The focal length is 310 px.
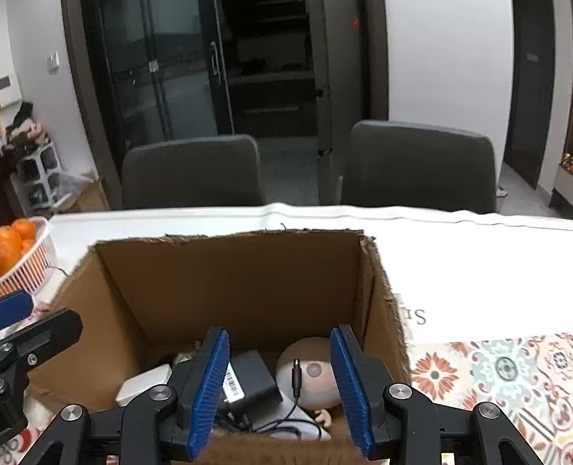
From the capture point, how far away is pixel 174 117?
1445mm

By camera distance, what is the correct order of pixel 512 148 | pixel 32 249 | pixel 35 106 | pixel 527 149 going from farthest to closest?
pixel 512 148 → pixel 527 149 → pixel 35 106 → pixel 32 249

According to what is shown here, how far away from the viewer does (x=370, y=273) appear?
0.197m

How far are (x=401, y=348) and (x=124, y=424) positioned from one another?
0.122m

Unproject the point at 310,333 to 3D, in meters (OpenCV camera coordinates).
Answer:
(0.023, 0.094, 0.277)

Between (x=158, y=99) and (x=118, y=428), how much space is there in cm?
164.4

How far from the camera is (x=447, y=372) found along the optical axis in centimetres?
26.1

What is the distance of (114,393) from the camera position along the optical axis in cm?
22.6

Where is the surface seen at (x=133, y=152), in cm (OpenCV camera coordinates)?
(-37.2, -20.1, 67.0)

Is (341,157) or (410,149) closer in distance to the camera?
(410,149)

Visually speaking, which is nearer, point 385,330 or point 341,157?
point 385,330

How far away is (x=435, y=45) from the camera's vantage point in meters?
0.981

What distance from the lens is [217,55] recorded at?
122.6 cm

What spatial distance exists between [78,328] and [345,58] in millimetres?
1499

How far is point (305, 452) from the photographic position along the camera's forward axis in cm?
10.7

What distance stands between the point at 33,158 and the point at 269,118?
7.700ft

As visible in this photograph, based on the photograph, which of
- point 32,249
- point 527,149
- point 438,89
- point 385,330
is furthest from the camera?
point 527,149

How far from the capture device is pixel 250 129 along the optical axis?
3.194 metres

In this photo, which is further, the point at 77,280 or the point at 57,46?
the point at 57,46

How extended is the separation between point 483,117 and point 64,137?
2.212 metres

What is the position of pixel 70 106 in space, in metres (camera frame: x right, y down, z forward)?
(-1.204, -0.742, 1.314)

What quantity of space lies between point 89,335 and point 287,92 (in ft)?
10.313

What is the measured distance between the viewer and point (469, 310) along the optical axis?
0.324m
